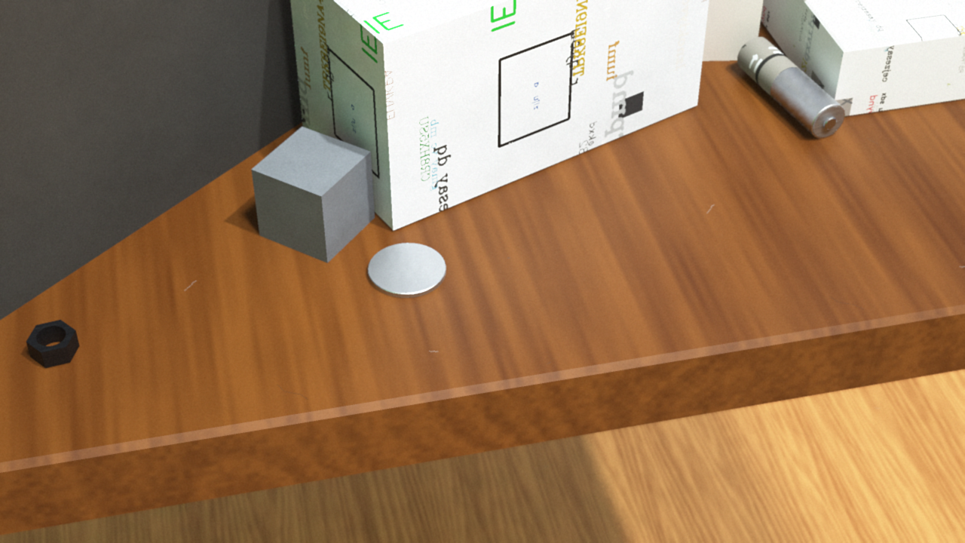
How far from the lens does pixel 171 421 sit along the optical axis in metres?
0.433

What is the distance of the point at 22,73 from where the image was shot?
432 millimetres

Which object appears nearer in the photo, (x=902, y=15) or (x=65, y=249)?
(x=65, y=249)

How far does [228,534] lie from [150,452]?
0.800m

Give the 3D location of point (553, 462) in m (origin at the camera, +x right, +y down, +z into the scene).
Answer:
(0.060, 0.161, 1.263)

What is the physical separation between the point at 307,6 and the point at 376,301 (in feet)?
0.330

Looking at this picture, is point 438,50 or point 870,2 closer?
point 438,50

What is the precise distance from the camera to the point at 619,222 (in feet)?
1.646

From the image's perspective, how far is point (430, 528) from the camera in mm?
1209

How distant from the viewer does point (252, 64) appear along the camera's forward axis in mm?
511

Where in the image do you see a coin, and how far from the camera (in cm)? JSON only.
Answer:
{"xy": [406, 270], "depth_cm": 48.0}

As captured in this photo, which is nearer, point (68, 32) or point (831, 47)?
point (68, 32)

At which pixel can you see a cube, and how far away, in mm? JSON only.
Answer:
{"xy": [314, 194], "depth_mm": 470}

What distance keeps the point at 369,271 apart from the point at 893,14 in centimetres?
21.8

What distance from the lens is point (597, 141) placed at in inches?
20.94

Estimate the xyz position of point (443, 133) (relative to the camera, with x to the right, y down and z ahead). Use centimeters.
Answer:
(-1.3, -4.5, 48.6)

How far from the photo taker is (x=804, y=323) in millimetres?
464

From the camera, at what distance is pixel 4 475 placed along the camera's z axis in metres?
0.422

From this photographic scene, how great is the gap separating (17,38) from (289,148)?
0.096 meters
